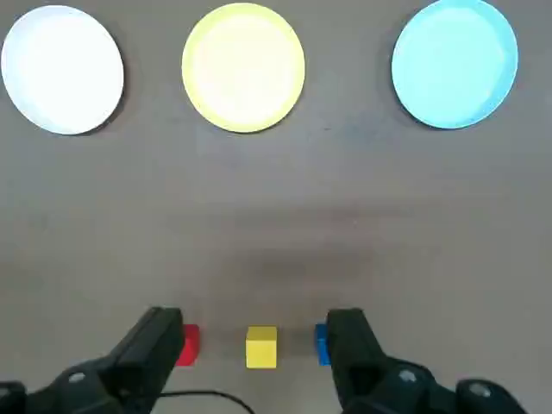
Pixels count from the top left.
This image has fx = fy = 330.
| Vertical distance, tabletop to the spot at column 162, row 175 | 0.0 cm |
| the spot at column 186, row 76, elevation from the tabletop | 1.6 cm |
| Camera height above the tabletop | 54.0 cm |
